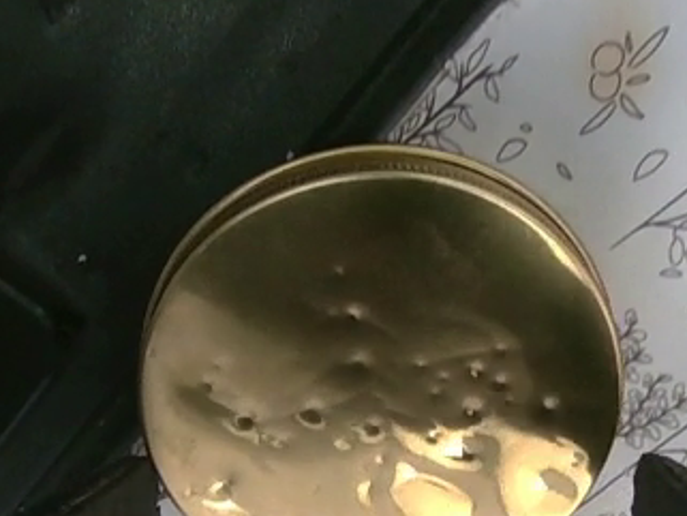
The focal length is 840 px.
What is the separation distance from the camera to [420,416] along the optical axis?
0.127m

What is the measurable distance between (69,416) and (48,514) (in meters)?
0.046

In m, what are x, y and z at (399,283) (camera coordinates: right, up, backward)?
(0.008, -0.004, -0.120)

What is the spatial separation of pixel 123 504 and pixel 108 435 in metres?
0.030

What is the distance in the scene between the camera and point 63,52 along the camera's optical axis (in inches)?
5.35

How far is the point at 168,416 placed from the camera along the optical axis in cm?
13.1

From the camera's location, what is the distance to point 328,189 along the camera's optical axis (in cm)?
11.6

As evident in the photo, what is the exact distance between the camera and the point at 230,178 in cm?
14.3

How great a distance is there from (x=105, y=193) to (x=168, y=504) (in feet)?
0.199

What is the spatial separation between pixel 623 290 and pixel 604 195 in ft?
0.059

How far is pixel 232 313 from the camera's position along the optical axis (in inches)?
4.88

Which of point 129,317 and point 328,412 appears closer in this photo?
point 328,412

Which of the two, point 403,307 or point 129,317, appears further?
point 129,317

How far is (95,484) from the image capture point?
0.126 meters

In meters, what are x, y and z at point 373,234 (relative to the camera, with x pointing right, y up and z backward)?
(0.004, 0.003, -0.118)

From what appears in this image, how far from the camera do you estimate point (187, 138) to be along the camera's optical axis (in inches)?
5.55

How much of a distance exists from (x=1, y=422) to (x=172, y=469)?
3.8cm

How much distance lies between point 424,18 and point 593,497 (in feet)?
0.313

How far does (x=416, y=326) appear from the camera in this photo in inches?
4.80

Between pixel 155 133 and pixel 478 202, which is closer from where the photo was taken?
pixel 478 202

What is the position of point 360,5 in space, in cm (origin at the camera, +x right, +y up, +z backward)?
(0.3, 3.8, -13.5)
